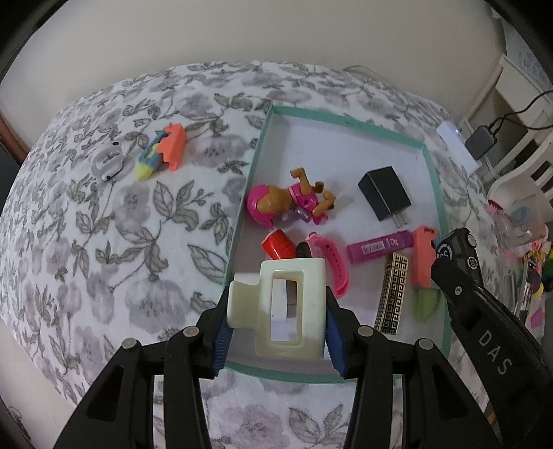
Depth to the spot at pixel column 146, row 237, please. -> 20.6 cm.
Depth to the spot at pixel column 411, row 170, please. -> 24.9 cm.
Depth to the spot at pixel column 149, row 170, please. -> 22.4 cm.
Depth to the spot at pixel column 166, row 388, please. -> 4.5 cm.
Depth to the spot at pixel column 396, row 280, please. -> 18.0 cm.
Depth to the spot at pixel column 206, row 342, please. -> 7.1 cm.
